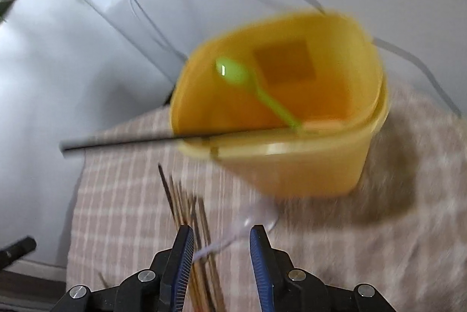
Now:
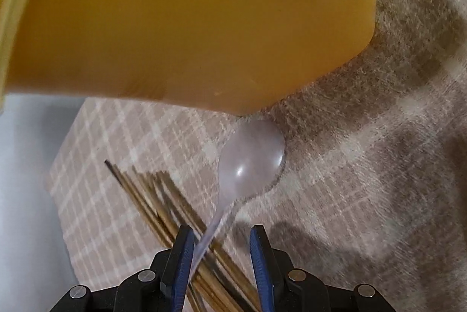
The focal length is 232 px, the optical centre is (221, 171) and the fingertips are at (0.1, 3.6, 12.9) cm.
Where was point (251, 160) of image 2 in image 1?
[256, 219]
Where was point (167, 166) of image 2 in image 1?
[204, 195]
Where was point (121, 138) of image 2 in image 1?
[180, 158]
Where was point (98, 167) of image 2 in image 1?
[149, 163]
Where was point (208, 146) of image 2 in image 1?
[236, 198]
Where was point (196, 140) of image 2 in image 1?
[231, 190]
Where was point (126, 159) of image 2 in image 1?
[177, 174]
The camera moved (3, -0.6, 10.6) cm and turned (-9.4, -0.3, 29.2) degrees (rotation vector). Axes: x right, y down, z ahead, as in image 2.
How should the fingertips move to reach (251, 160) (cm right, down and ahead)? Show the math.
Match in image 1: (256, 219)
Lens distortion: small
Without the rotation = (256, 219) rotated by (9.4, 0.3, -29.2) degrees = (266, 159)
Parallax in x = 266 - 251 = 15 px
Pixels from centre = 266 - 221 = 45 px
Depth = (focal length * move right - pixels from centre * move ahead) / parallax = (232 * 3 - 45 * 10.6) / 15 = (696 - 477) / 15 = 219 / 15 = 14.6 cm
Right of the camera = (x - centre x) * depth / focal length = (251 - 221) * 14.6 / 232 = 1.9 cm
Down from the camera = (y - centre y) * depth / focal length = (160 - 171) * 14.6 / 232 = -0.7 cm
From the fingertips = (right, down, depth) - fingertips = (1.9, -0.7, 14.6) - (0.1, 3.6, 12.9) = (1.8, -4.3, 1.7) cm
Is that point where the fingertips would close? no
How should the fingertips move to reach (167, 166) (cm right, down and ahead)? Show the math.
Match in image 1: (204, 195)
Lens distortion: small
Without the rotation = (204, 195) rotated by (9.4, 0.3, -29.2) degrees = (210, 163)
Parallax in x = 210 - 167 = 43 px
Pixels from centre = 210 - 221 = -11 px
Depth = (focal length * move right - pixels from centre * move ahead) / parallax = (232 * 3 - (-11) * 10.6) / 43 = (696 - (-116.6)) / 43 = 812.6 / 43 = 18.9 cm
Right of the camera = (x - centre x) * depth / focal length = (167 - 221) * 18.9 / 232 = -4.4 cm
Down from the camera = (y - centre y) * depth / focal length = (166 - 171) * 18.9 / 232 = -0.4 cm
From the fingertips = (right, down, depth) - fingertips = (-4.4, -0.4, 18.9) - (0.1, 3.6, 12.9) = (-4.5, -4.0, 6.0) cm
Is that point where the fingertips would close? no
